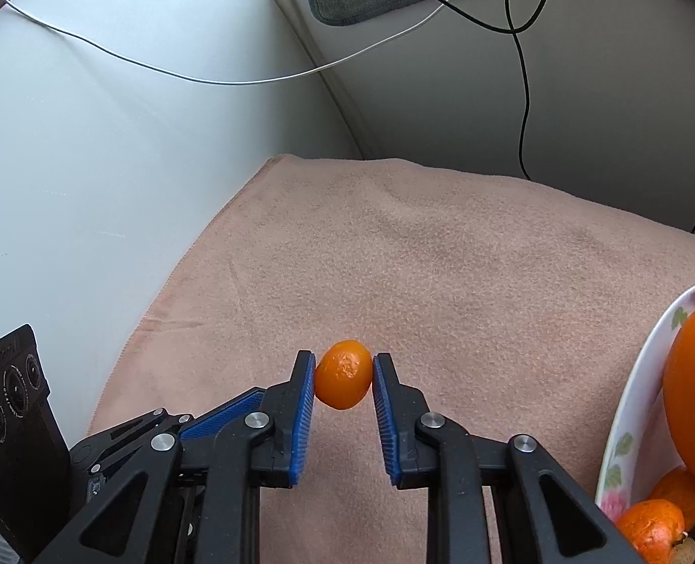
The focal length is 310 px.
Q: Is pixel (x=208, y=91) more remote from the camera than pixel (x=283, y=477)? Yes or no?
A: Yes.
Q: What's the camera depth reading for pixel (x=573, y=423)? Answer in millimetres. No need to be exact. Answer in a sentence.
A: The distance between the camera and pixel (x=573, y=423) comes out to 106 millimetres.
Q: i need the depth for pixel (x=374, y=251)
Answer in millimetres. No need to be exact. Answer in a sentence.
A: The distance between the camera and pixel (x=374, y=251) comes out to 210 millimetres.
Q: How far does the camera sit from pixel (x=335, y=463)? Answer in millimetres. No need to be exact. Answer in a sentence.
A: Looking through the camera, pixel (x=335, y=463) is about 147 millimetres away.
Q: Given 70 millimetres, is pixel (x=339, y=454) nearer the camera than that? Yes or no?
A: No.
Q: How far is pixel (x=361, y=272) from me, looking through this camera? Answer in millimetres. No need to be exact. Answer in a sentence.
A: Relative to the camera, pixel (x=361, y=272) sits at a depth of 205 millimetres.
